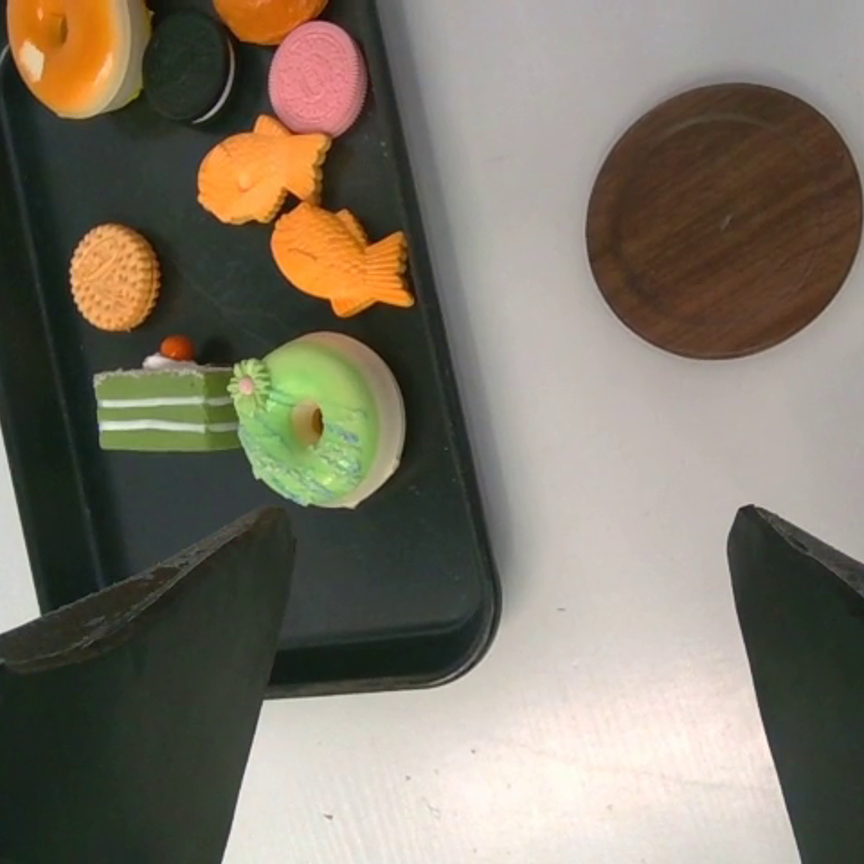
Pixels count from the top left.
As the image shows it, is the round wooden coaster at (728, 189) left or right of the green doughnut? right
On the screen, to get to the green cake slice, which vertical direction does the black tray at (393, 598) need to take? up
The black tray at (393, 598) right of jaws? no
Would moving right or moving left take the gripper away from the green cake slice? right
